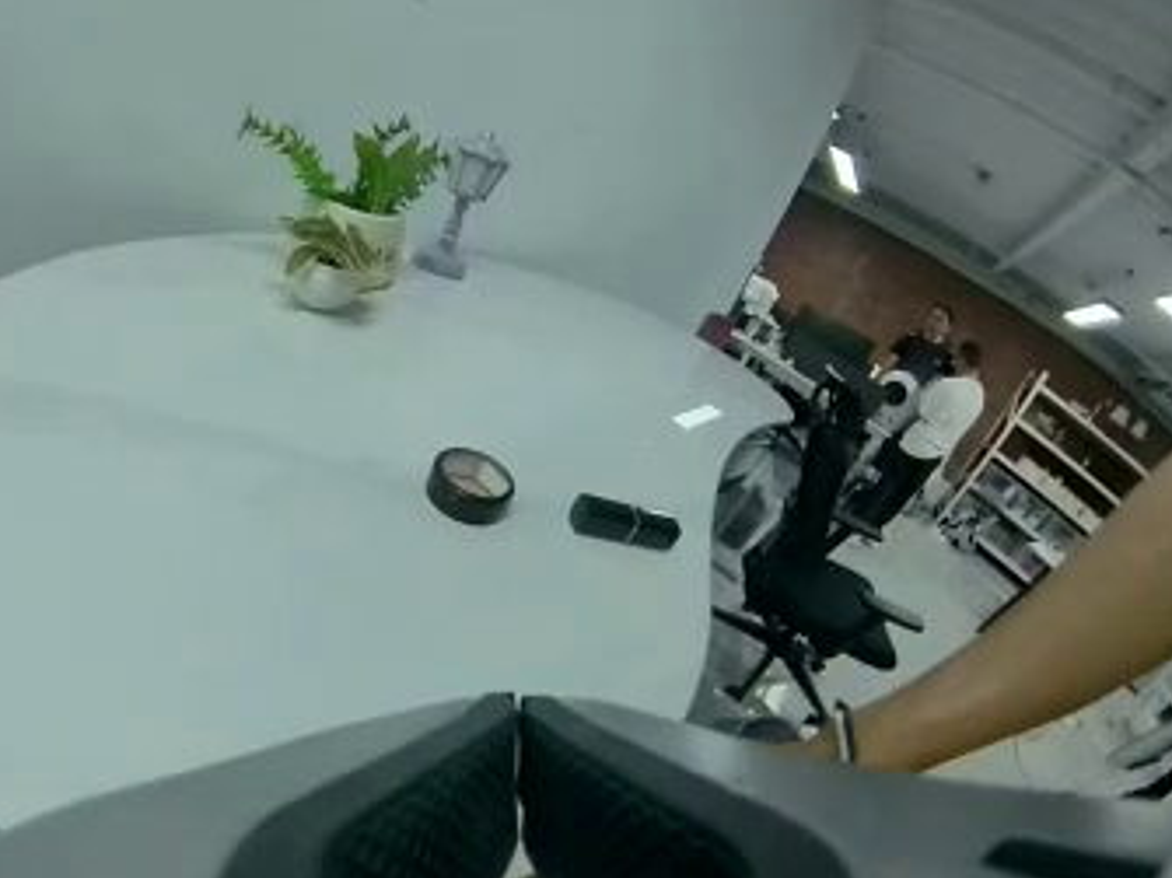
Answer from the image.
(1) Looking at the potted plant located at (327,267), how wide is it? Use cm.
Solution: Looks like 8.8 cm.
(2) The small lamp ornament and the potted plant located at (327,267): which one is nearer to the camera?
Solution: The potted plant is closer to the camera.
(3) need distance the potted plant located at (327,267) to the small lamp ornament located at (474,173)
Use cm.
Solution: My estimate is 31.4 cm.
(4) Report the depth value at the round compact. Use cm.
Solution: I'd say 29.1 cm.
